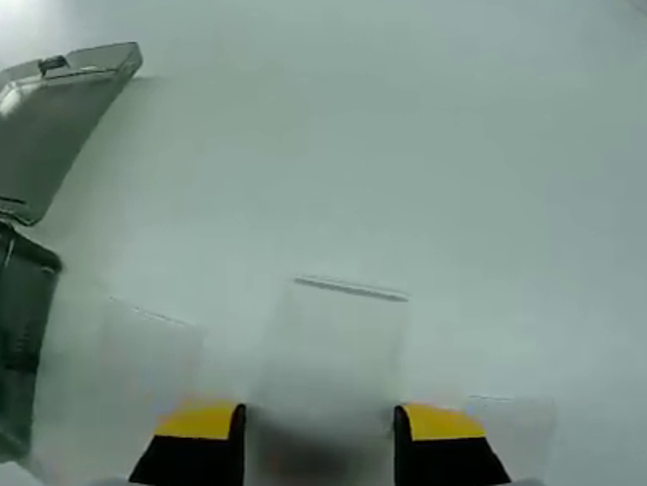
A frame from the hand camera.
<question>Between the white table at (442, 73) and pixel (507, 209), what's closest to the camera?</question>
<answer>Pixel (507, 209).</answer>
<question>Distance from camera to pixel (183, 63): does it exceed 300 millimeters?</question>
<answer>Nope.</answer>
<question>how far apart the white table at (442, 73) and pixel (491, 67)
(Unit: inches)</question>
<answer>About 1.6 inches.</answer>
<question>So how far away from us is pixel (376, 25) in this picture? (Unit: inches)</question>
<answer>About 7.4 inches.</answer>
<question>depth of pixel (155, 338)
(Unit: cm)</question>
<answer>About 12.5 centimeters.</answer>
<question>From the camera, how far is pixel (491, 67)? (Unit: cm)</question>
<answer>About 18.1 centimeters.</answer>
